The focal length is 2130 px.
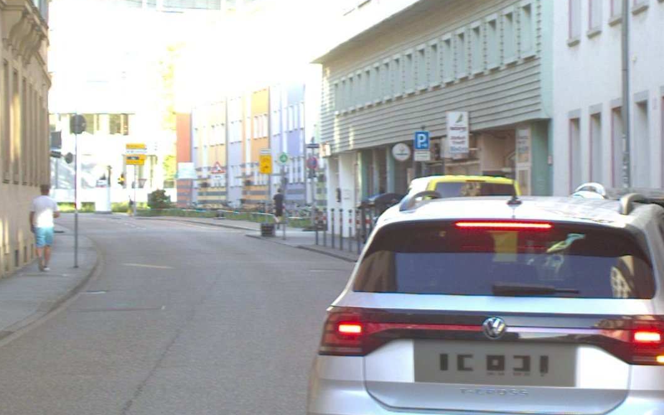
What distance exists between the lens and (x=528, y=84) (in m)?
46.5

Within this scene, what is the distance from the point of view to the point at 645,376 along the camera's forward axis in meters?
8.73

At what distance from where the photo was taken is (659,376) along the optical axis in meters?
8.73

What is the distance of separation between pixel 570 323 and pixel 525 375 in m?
0.29

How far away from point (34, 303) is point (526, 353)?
19.2m

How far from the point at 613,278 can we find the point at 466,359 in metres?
0.69

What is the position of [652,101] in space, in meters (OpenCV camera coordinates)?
(5.25, -1.73, 35.02)

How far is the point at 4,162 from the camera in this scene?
3545cm

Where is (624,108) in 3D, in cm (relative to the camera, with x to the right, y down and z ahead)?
(515, -173, 3768)

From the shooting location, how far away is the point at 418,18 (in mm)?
61129

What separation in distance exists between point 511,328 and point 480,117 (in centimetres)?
4267

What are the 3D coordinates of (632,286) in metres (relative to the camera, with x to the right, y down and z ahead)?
(1.24, 0.32, 8.83)

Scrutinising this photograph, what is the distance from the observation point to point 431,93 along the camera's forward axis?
194 feet

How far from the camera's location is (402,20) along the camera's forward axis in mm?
64068

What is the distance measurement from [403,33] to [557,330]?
55554mm

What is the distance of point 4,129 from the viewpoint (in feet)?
116

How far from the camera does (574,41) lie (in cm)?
4317

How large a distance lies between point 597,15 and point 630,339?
108ft
